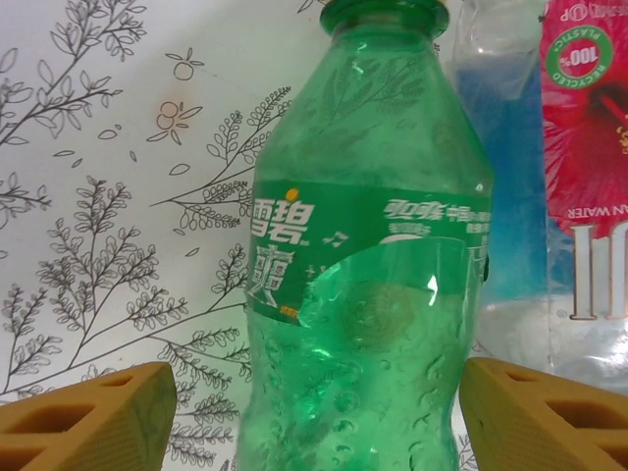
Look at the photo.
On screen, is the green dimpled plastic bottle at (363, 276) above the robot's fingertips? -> yes
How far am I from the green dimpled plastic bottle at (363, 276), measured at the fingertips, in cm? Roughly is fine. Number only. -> 3
